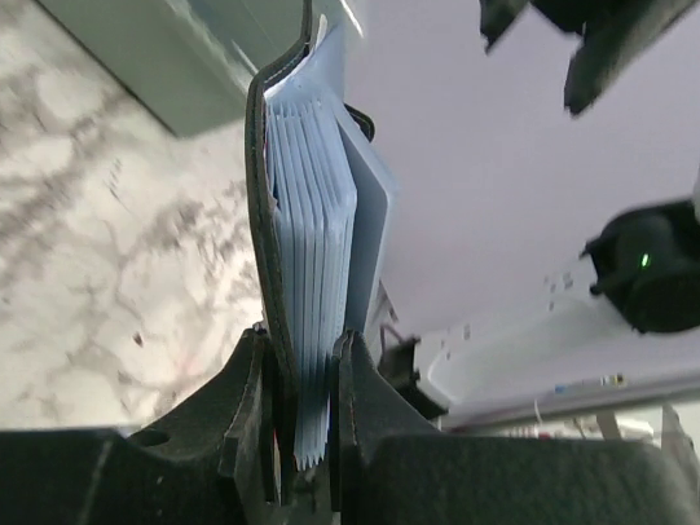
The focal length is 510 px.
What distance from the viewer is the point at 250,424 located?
0.081 m

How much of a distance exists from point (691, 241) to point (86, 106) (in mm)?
489

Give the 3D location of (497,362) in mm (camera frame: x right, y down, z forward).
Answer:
(139, 95, 480)

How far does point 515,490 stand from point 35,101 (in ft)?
1.426

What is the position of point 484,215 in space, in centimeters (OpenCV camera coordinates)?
(20.1, -7.1, 77.1)

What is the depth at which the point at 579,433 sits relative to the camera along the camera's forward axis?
86.0 centimetres

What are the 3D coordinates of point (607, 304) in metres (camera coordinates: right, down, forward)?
(0.202, 0.033, 0.403)

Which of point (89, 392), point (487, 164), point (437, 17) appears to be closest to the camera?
point (89, 392)

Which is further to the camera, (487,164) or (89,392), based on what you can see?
(487,164)

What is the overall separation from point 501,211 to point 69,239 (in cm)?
59.0

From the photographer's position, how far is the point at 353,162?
0.120m

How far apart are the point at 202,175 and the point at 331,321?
0.452 metres

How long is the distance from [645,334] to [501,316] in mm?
118

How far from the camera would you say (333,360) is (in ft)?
0.382

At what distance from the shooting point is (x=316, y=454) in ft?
0.425

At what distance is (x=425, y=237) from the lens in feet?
2.659

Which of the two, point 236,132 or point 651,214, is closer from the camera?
point 651,214

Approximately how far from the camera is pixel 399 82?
735 millimetres

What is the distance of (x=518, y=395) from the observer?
2.886ft

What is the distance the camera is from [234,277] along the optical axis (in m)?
0.524

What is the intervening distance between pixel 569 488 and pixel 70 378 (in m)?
0.364

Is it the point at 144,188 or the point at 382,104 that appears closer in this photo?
the point at 144,188

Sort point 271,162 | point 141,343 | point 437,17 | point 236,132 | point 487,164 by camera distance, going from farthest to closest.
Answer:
point 487,164 > point 437,17 > point 236,132 > point 141,343 > point 271,162
